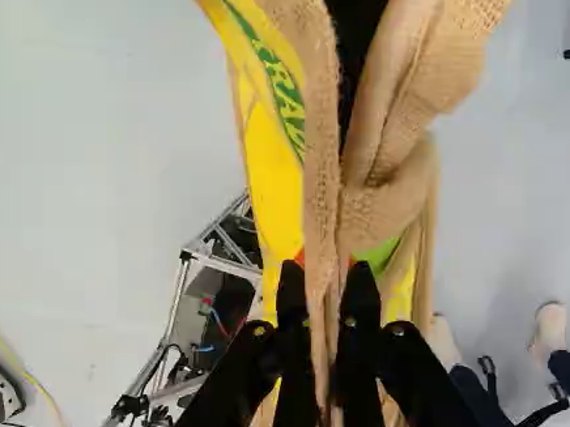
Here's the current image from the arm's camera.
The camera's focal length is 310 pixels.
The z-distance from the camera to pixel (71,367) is 168 cm.
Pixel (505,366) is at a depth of 131 cm.
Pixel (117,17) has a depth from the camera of 110 cm.
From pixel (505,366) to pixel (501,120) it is 110 cm.
